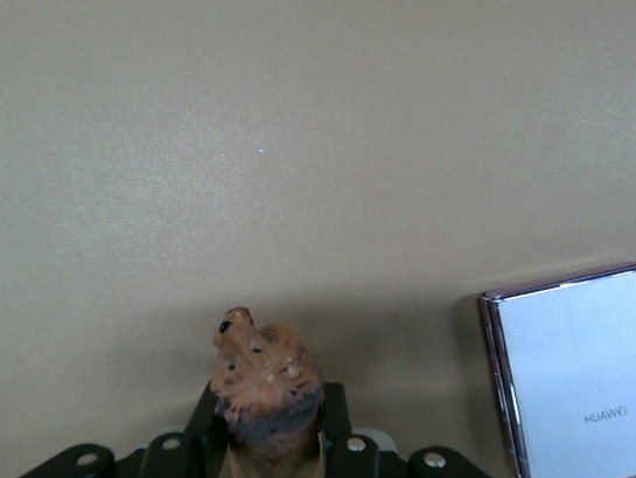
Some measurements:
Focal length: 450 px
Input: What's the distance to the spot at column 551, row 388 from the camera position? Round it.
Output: 7 in
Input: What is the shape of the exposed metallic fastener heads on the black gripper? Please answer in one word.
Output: Round.
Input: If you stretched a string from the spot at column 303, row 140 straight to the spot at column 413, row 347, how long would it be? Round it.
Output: 4 in
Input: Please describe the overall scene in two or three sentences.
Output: A small brown animal figurine with a dark band below its head is positioned between the black jaws of a gripper at the bottom of the view. To the right, partly out of frame, lies a pale box-like item with dark, shiny edges and the word HUAWEI printed on it. Both are seen against a plain greyish-beige surface.
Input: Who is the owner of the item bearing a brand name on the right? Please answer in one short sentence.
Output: The owner cannot be determined from this photo.
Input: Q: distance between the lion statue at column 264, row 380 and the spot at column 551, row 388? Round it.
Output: 5 in
